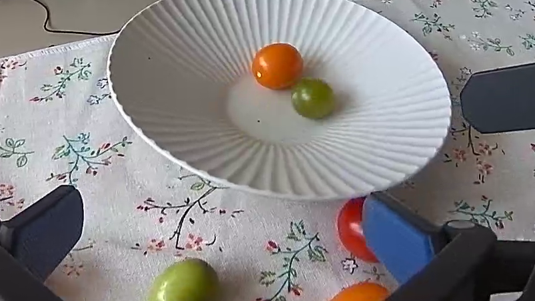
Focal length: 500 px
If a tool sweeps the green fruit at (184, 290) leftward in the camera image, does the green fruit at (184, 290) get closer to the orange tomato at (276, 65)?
no
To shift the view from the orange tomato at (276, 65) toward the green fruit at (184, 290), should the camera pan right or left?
left
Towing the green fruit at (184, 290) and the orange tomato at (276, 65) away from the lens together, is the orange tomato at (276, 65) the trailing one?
no
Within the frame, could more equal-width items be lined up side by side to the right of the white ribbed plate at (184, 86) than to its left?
yes
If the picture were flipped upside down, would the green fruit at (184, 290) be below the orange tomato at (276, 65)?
no
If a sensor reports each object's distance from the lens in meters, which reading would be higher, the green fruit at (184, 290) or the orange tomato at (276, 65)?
the orange tomato
